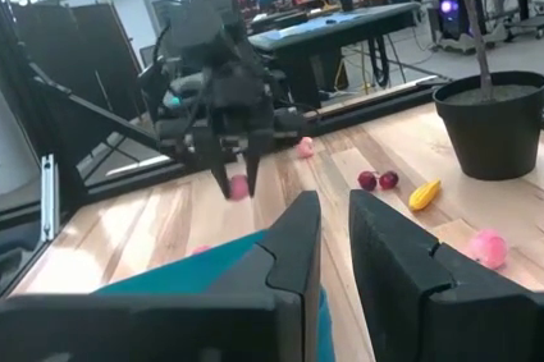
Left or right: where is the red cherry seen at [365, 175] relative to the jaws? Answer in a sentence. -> In the photo, the red cherry seen at [365, 175] is found to the right of the gripper.
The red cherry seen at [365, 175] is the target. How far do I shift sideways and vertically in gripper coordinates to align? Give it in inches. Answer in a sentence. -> To center the red cherry seen at [365, 175] on the tool axis, the gripper moves 3.1 in right and 7.1 in down.
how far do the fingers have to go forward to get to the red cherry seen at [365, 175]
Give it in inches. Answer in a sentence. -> To be level with the red cherry seen at [365, 175], the gripper must still advance 15.0 in.
